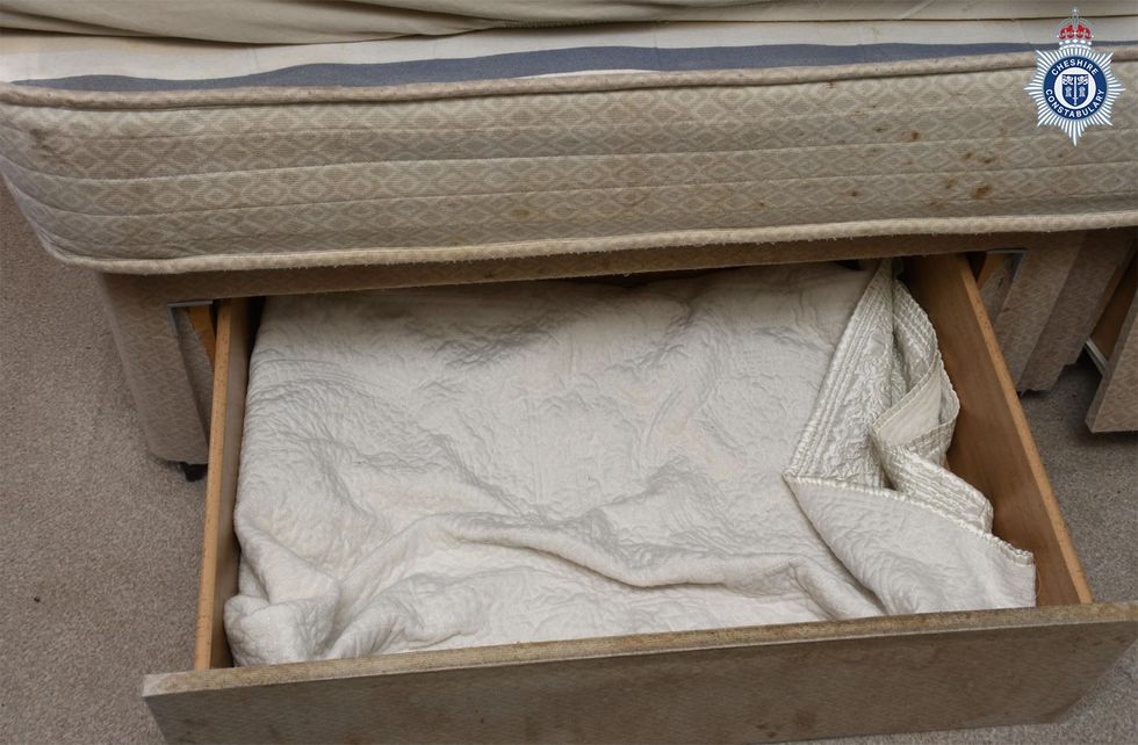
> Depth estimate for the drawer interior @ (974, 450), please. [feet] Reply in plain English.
4.9 feet, roughly.
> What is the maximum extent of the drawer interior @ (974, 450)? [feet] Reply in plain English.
Maybe 2.1 feet.
